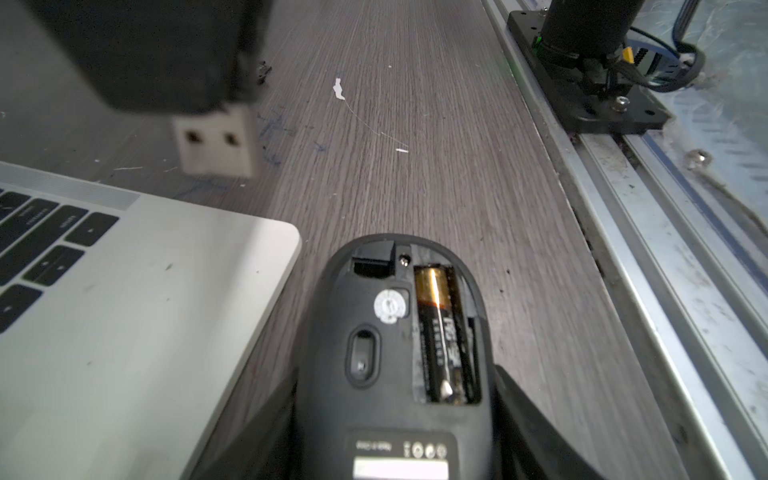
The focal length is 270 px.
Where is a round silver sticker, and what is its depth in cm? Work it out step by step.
Pixel: (390, 309)
Edges: (376, 316), (402, 295)
Apparent size = √((402 − 376)² + (316 − 295)²) = 33 px
Actual size ≈ 1.0 cm
Distance from the camera = focal length × actual size / apparent size = 270 × 1.0 / 33 = 8.2 cm
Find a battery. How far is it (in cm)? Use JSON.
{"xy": [444, 372], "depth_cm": 7.5}
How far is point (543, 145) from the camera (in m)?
0.184
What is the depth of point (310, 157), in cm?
17.2
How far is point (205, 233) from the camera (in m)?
0.130
